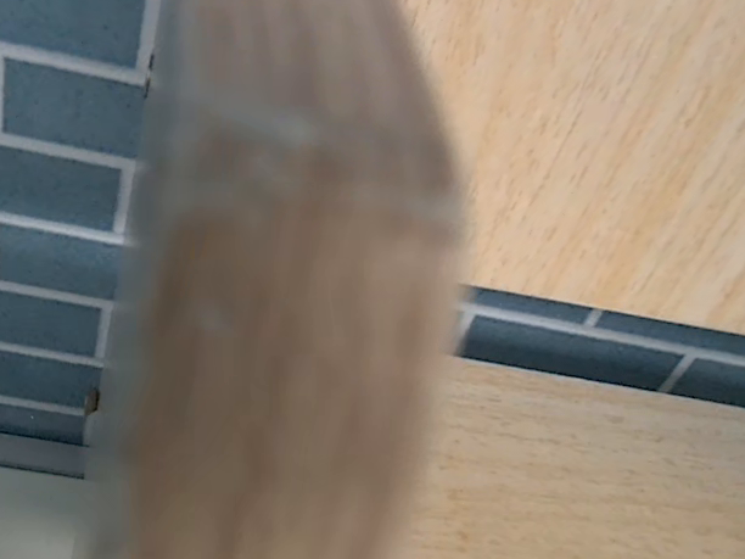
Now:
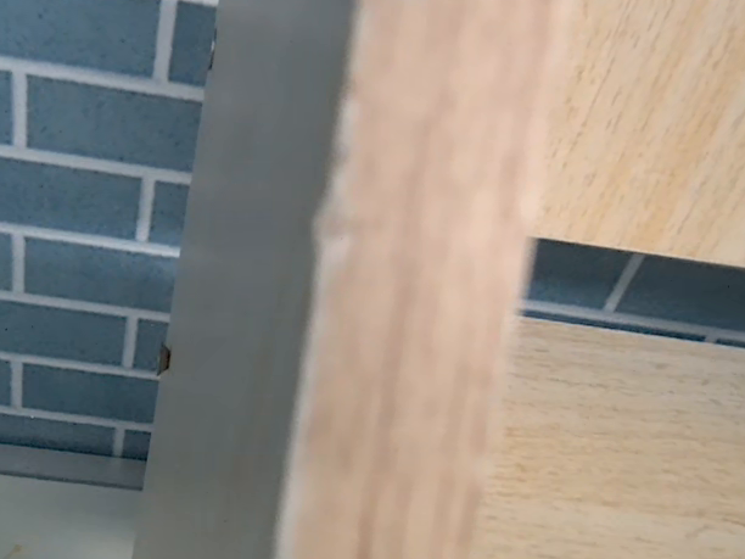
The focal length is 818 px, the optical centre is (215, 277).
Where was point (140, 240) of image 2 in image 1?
[117, 233]
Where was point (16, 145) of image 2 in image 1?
out of view
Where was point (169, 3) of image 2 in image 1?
out of view
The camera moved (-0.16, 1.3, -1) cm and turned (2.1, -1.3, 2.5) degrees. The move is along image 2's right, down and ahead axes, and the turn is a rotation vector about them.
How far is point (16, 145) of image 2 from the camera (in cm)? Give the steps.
In image 1: out of view, so can't triangulate
Depth ≈ 38.3 cm
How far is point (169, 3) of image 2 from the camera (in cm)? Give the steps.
In image 1: out of view, so can't triangulate
Depth ≈ 34.2 cm
